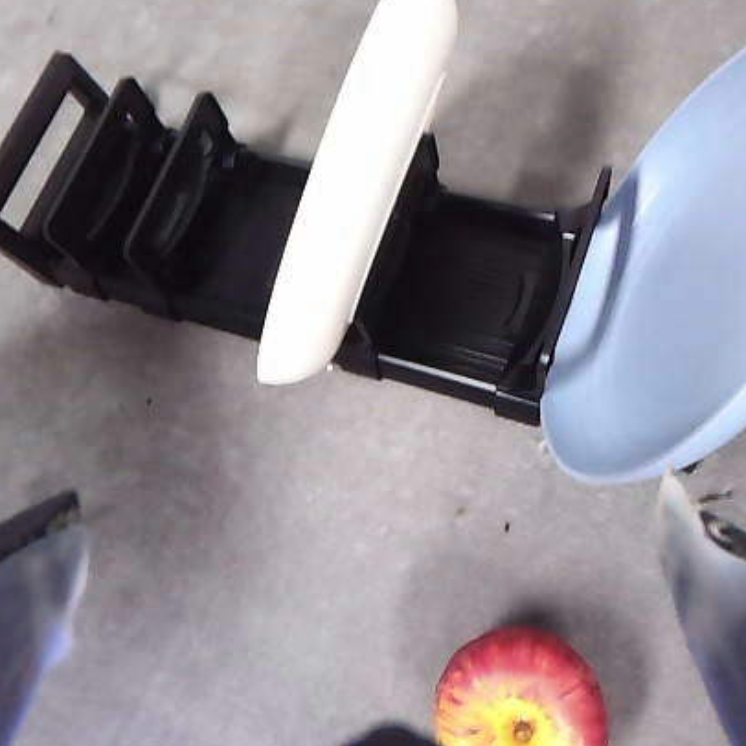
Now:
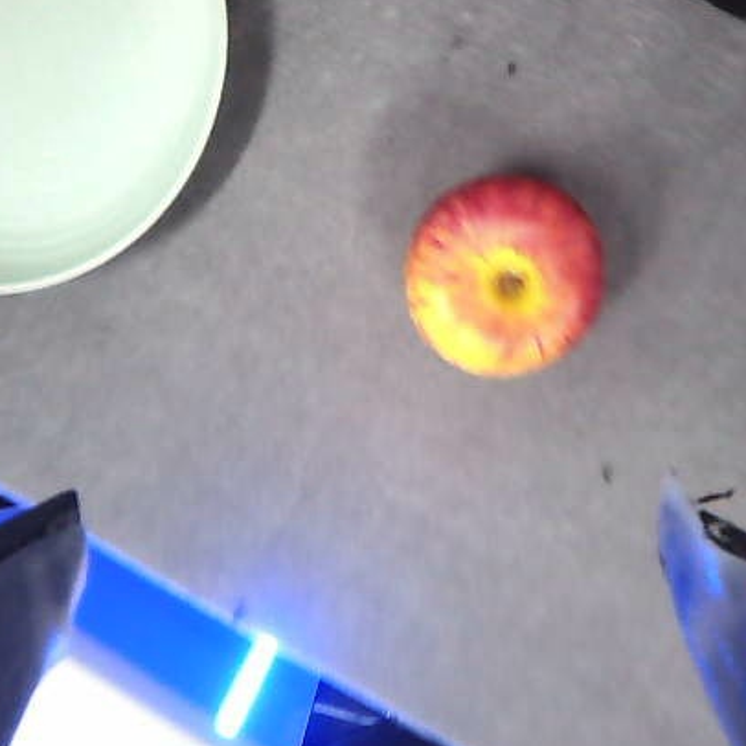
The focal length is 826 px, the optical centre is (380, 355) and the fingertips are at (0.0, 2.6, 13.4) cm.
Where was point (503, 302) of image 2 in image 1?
out of view
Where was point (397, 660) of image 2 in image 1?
out of view
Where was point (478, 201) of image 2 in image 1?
[483, 658]
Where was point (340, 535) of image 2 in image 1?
out of view
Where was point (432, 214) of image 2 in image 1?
[448, 671]
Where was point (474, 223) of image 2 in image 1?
[482, 679]
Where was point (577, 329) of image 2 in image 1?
out of view
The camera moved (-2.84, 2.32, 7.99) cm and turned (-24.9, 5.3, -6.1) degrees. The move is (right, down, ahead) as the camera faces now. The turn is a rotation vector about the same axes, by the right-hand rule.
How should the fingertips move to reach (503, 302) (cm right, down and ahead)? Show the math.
Same point in image 1: out of view, so can't triangulate
Estimated depth ≈ 27.9 cm
Right of the camera = (x - centre x) * depth / focal length = (503 - 380) * 27.9 / 826 = 4.2 cm
Down from the camera = (y - centre y) * depth / focal length = (302 - 355) * 27.9 / 826 = -1.8 cm
From the fingertips = (right, down, depth) - fingertips = (4.2, -1.8, 27.9) - (0.0, 2.6, 13.4) = (4.2, -4.4, 14.5) cm
Between the fingers? no
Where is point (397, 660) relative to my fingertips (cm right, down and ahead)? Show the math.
Same point in image 1: out of view, so can't triangulate
Estimated depth ≈ 34.7 cm
Right of the camera = (x - centre x) * depth / focal length = (397 - 380) * 34.7 / 826 = 0.7 cm
Down from the camera = (y - centre y) * depth / focal length = (660 - 355) * 34.7 / 826 = 12.8 cm
From the fingertips = (right, down, depth) - fingertips = (0.7, 12.8, 34.7) - (0.0, 2.6, 13.4) = (0.7, 10.2, 21.3) cm
Between the fingers? no
